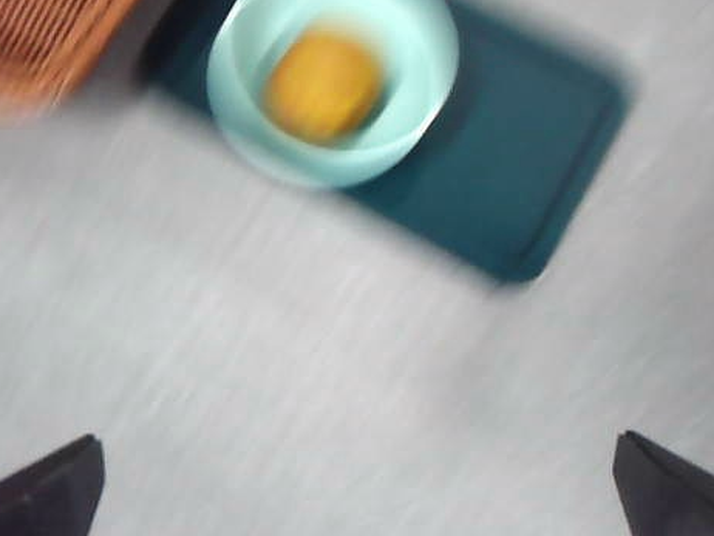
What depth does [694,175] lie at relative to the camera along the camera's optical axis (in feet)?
1.397

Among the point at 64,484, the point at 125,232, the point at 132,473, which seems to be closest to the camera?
the point at 64,484

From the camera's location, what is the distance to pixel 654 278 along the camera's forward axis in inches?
16.16

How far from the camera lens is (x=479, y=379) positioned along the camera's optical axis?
39.4 cm

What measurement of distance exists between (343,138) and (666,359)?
22.3 centimetres

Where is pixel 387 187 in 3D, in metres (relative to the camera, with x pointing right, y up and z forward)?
(0.018, 0.048, 0.414)

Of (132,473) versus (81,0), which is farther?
(81,0)

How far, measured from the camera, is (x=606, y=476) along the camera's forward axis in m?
0.384

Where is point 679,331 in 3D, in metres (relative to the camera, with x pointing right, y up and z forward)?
(0.187, -0.037, 0.404)

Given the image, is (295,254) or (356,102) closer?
(356,102)

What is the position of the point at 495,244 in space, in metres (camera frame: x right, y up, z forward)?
(0.081, 0.014, 0.407)

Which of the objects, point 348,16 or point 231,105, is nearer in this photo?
point 231,105

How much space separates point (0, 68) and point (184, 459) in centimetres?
23.0

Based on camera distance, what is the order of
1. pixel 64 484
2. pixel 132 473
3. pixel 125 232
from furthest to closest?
pixel 125 232 → pixel 132 473 → pixel 64 484

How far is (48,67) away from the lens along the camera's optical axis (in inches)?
14.05

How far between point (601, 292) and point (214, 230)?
0.752 feet

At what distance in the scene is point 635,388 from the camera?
1.298ft

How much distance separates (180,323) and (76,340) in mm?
57

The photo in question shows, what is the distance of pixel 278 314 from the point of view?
39.7 centimetres

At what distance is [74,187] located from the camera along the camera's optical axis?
40.8cm

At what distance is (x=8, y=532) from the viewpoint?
0.308 ft

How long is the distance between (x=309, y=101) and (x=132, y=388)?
185 mm

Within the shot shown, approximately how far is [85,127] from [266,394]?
0.191 m
